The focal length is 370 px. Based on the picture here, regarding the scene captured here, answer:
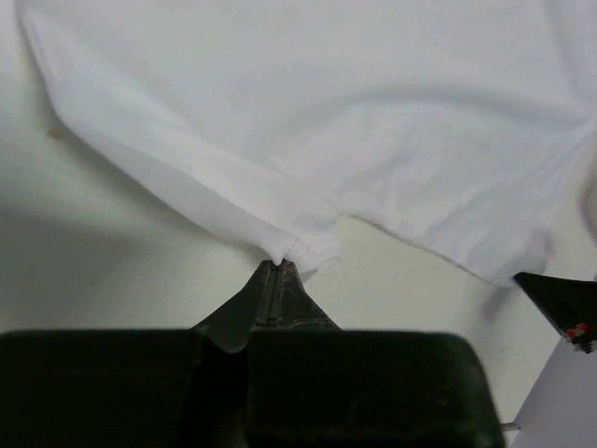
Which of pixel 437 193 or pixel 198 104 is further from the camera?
pixel 437 193

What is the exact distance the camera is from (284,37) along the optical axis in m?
0.205

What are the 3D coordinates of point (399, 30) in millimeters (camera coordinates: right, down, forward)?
(73, -133, 245)

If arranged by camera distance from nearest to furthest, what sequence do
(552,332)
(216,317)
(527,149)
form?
1. (216,317)
2. (527,149)
3. (552,332)

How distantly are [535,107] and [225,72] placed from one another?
1.096ft

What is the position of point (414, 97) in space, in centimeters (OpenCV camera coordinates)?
(9.3, -9.8, 27.4)

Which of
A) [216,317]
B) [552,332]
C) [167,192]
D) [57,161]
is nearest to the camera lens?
[216,317]

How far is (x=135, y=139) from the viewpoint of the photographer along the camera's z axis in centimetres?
17.5

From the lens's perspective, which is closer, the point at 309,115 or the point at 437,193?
the point at 309,115

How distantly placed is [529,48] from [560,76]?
74 mm

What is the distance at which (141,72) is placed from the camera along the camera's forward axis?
0.567 feet

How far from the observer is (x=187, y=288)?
0.747 feet

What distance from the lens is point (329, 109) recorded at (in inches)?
9.30

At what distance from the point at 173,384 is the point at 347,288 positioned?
0.283 meters

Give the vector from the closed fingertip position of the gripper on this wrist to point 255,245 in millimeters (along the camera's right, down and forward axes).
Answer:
(-18, -5, 85)

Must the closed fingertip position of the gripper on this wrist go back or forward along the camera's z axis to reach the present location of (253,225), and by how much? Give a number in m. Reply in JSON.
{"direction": "forward", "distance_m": 0.072}

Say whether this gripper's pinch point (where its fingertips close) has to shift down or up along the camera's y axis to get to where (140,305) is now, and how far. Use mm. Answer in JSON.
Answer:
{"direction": "down", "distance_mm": 29}

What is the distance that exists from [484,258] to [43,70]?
0.431 m

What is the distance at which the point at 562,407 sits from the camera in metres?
0.688

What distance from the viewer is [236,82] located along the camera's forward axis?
0.199m

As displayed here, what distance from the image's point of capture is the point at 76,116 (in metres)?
0.160

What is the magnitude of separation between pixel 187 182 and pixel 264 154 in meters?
0.052

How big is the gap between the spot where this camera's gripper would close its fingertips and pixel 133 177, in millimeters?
90

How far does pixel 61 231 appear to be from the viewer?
17.9cm

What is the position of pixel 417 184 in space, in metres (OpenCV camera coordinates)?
(0.107, -0.037, 0.310)

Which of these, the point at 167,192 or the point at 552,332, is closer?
the point at 167,192

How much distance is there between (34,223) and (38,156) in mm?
32
